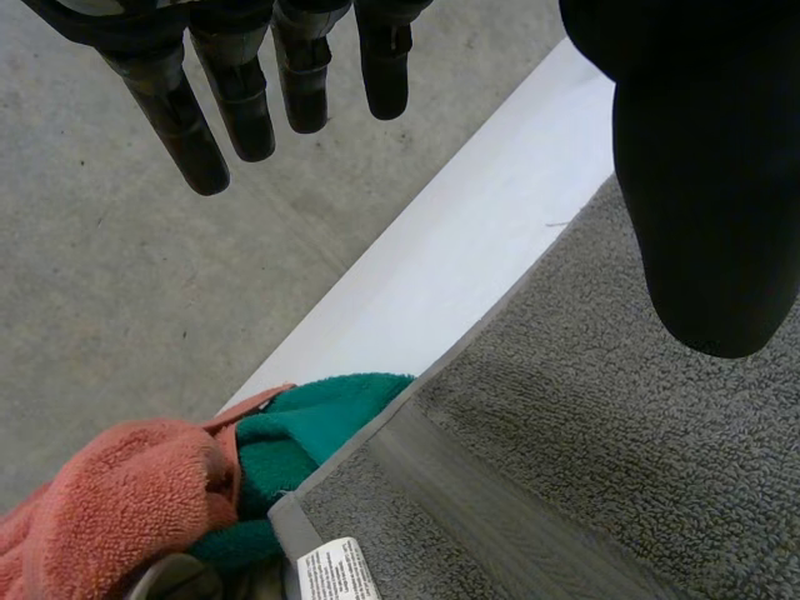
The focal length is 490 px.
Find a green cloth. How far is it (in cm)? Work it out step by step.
Pixel: (309, 421)
Endpoints: (204, 561), (344, 376)
Apparent size = √((344 − 204)² + (561 − 376)²) = 232 px
Real size ≈ 14.5 cm
Distance = focal length × real size / apparent size = 490 × 14.5 / 232 = 30.6 cm
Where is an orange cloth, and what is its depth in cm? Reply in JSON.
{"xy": [151, 484], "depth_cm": 19.4}
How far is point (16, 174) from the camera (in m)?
0.534
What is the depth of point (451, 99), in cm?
77.7
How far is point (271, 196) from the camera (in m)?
0.660
